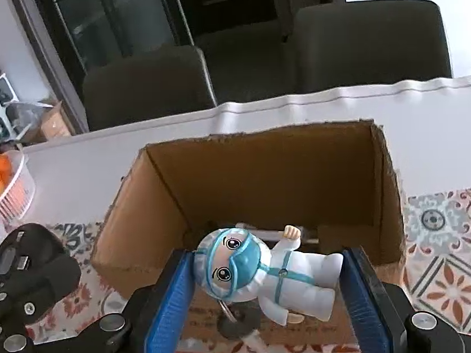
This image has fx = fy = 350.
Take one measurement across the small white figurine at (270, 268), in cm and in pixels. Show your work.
True size ≈ 4.8 cm
Edge pixels: (201, 241), (334, 294)
Size in the image = √((334 - 201)² + (294 - 241)²) = 143 px
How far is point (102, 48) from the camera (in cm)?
161.8
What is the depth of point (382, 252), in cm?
33.0
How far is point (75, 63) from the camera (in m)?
1.648
